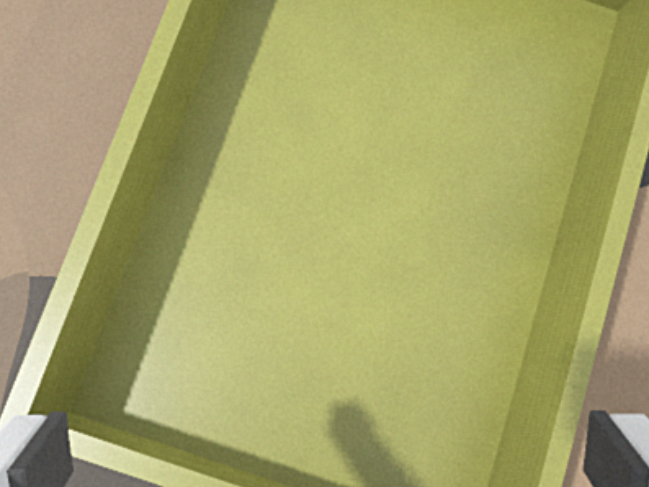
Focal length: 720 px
Prompt: i need the depth for the tray near 371,214
Response: Close to 24.9 cm.

Prompt: What depth would a depth sensor at the camera report for the point at 597,40?
Response: It's about 26.9 cm away.

Prompt: Check whether the distance from the camera to the point at 17,290 is below 40 cm. Yes or no?
Response: Yes.

Prompt: Kindly provide the distance between the tray near 371,214 and the point at 151,98.
Response: It's about 8.4 cm.

Prompt: closest to cam between the point at 458,316 and the point at 151,98?
Response: Closer: the point at 151,98

Prompt: How far is the point at 555,20 from where the picture was taken?
Response: It's roughly 27.0 cm from the lens.

Prompt: distance camera the point at 384,373
Response: Estimated at 23.8 cm.

